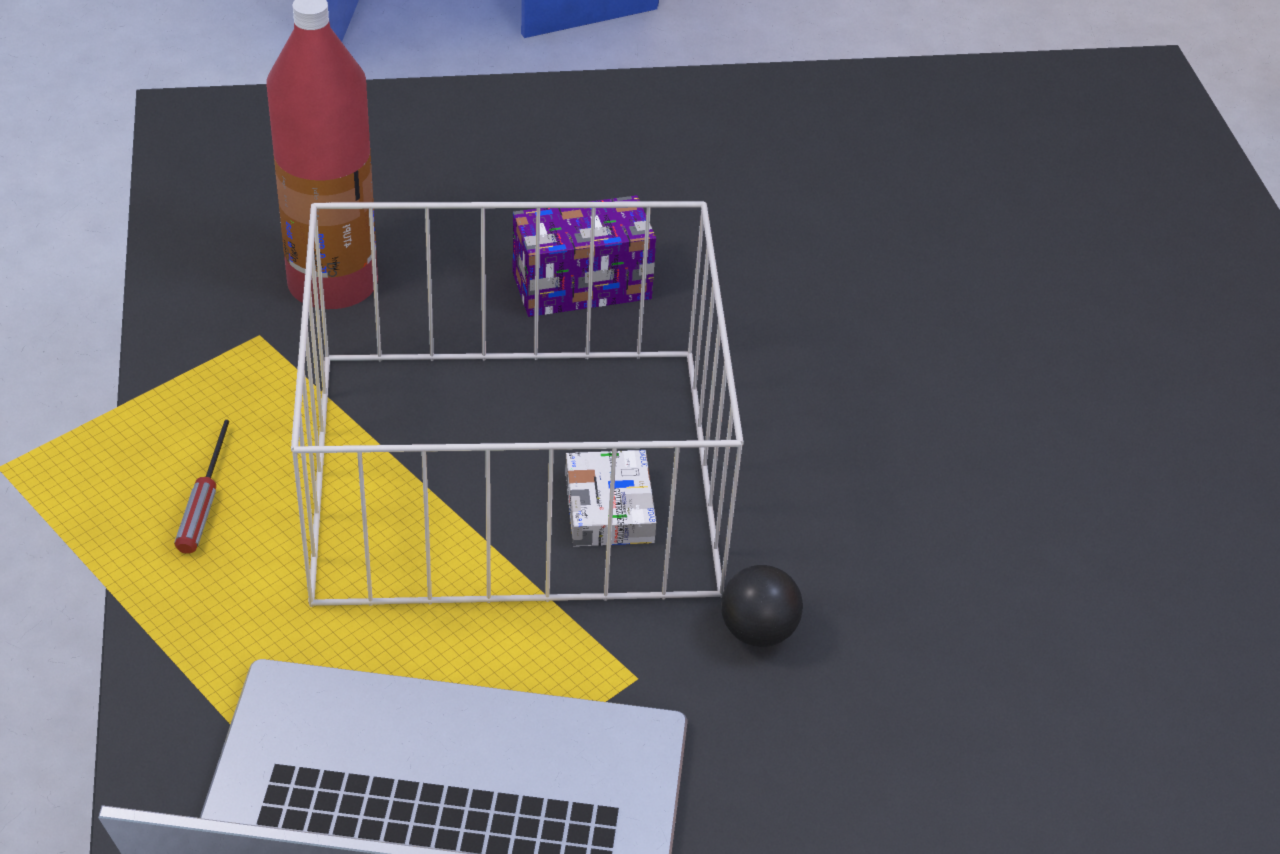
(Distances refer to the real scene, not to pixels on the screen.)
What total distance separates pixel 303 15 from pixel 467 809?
692 millimetres

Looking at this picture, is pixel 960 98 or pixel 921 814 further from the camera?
pixel 960 98

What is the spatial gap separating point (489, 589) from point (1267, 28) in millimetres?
2462

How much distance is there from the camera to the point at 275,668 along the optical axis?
150.1 centimetres

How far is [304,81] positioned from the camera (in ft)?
5.429

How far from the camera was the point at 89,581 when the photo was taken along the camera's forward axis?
241.1 centimetres

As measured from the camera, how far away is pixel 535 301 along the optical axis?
1.738 metres

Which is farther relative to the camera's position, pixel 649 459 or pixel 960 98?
pixel 960 98

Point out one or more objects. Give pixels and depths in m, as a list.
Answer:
- bottle (322,157): 1.699 m
- box (573,257): 1.794 m

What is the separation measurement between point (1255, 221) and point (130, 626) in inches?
47.95

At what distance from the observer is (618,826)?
1.414 metres

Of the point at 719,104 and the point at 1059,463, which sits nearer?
the point at 1059,463

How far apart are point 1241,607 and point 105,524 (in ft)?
3.184

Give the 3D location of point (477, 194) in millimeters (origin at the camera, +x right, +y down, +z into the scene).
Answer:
(-168, -241, 1963)

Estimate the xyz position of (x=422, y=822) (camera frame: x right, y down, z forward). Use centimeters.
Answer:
(-16.1, 29.3, 140.6)

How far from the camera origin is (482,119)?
2057 mm

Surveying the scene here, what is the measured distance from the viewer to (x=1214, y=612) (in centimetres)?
161.0

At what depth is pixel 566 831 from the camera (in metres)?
1.408
